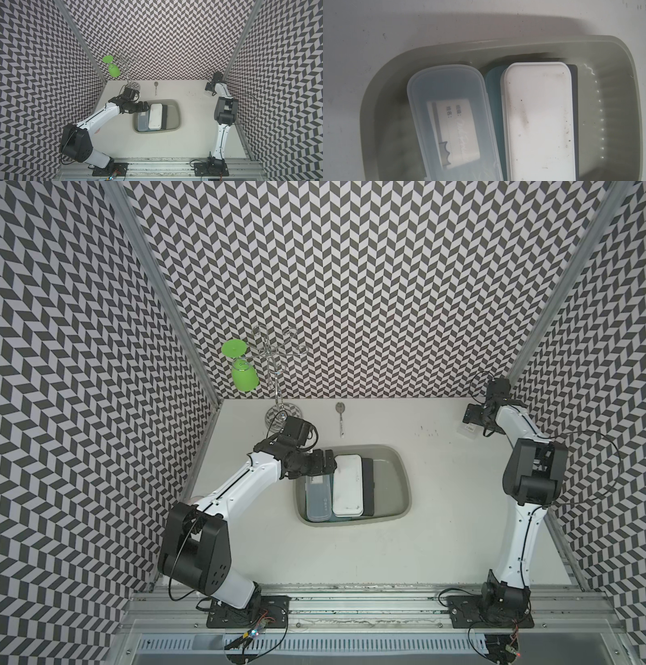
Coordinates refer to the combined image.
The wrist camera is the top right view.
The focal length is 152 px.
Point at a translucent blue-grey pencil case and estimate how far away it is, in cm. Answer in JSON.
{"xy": [455, 124], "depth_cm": 16.4}
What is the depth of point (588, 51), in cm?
23.9
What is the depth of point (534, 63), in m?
0.192
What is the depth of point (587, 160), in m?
0.279
